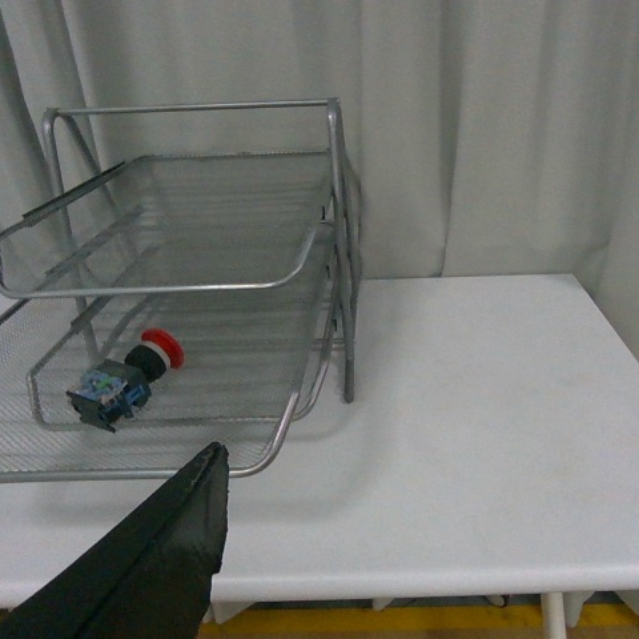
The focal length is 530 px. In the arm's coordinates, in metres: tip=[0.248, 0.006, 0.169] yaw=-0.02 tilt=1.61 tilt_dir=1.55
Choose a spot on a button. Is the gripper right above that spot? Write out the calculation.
Button: pixel (123, 378)
Going straight down, the gripper lands: below the image
Offset right in the image ~ -0.194 m
Offset up in the image ~ 0.231 m
Image right, in the arm's axes = (cos(yaw), sin(yaw)) = (cos(-0.02), sin(-0.02)) = (1.000, -0.020)
Image up, in the arm's axes = (-sin(yaw), cos(yaw)) = (0.020, 1.000)
Move = offset right * image right + offset up * image up = -0.194 * (1.000, -0.020) + 0.231 * (0.020, 1.000) = (-0.189, 0.235) m
Goal = tip + move = (0.248, 0.006) + (-0.189, 0.235) = (0.059, 0.241) m
Distance to move = sqrt((-0.189)**2 + 0.235**2) = 0.302 m
Lined up (within 0.02 m)? 0.302 >= 0.02, so no
